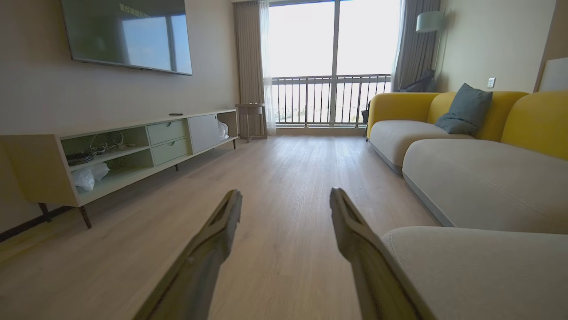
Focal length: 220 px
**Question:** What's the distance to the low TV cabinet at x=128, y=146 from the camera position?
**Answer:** 1.43 meters

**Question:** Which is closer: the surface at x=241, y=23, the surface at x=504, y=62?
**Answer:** The surface at x=504, y=62

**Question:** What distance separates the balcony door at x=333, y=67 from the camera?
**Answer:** 3.41 meters

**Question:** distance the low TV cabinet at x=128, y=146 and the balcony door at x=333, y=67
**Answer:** 2.98 meters

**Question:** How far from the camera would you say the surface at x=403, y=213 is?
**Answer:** 1.19 meters

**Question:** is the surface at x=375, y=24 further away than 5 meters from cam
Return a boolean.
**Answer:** False

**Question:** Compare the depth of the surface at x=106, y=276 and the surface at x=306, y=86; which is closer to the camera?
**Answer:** The surface at x=106, y=276

